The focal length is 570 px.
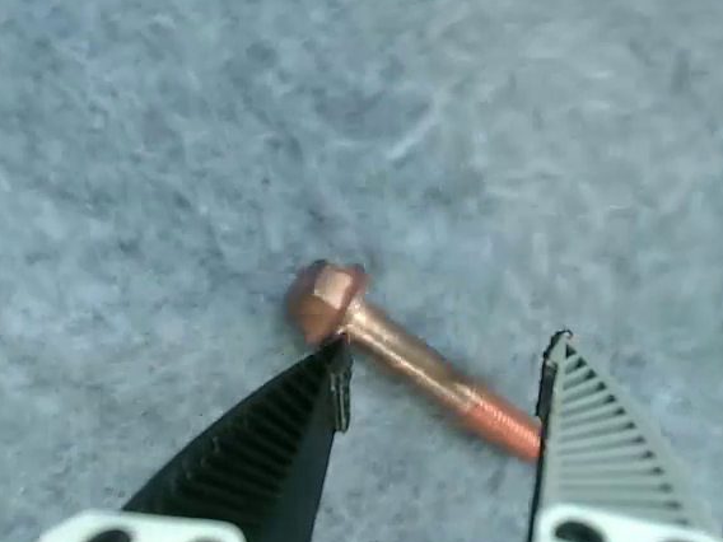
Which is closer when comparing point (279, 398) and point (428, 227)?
point (279, 398)

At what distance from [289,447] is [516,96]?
3.59 inches

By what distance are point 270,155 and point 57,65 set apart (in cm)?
4.5

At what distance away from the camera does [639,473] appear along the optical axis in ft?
0.282

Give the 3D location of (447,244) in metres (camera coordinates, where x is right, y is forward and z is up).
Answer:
(0.021, 0.138, 0.006)

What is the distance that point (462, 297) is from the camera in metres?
0.141

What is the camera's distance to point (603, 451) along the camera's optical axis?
91 millimetres

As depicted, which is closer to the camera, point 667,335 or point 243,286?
point 243,286

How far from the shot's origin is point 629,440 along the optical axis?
0.093 meters

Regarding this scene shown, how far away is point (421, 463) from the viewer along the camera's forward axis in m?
0.151

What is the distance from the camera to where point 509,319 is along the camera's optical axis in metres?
0.145

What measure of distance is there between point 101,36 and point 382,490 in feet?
0.409

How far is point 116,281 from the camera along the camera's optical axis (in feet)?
0.422

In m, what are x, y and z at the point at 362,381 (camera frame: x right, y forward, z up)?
(0.000, 0.143, -0.027)

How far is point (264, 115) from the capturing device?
125 millimetres

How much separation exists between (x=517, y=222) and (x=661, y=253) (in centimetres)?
4.1

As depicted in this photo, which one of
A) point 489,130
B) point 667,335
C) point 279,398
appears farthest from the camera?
point 667,335

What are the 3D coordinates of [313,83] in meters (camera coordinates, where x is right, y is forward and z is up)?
(-0.010, 0.125, 0.041)

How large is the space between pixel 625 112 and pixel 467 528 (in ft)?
0.379

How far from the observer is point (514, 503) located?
0.520ft

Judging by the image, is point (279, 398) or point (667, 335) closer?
point (279, 398)

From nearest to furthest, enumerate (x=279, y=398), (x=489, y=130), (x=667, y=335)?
(x=279, y=398)
(x=489, y=130)
(x=667, y=335)
